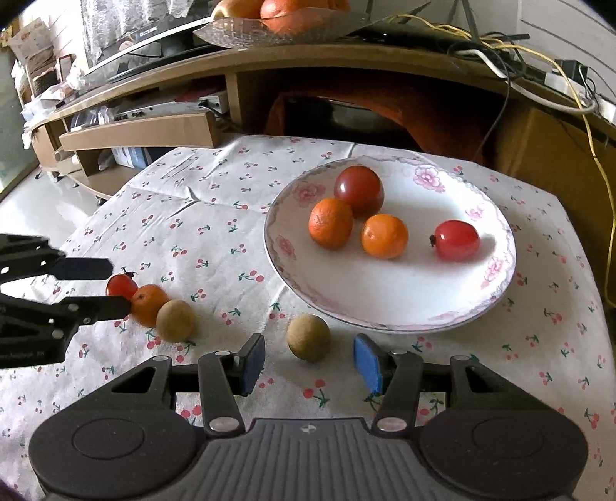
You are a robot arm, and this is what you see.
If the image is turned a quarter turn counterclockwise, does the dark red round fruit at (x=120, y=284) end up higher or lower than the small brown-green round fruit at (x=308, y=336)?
Lower
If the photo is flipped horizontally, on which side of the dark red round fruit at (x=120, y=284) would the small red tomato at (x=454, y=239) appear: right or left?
Left
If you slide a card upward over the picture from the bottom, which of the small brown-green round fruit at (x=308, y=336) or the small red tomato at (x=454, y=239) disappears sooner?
The small brown-green round fruit
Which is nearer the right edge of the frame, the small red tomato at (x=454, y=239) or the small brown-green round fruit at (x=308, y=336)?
The small red tomato
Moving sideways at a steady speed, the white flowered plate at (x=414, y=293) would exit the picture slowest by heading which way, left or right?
Left
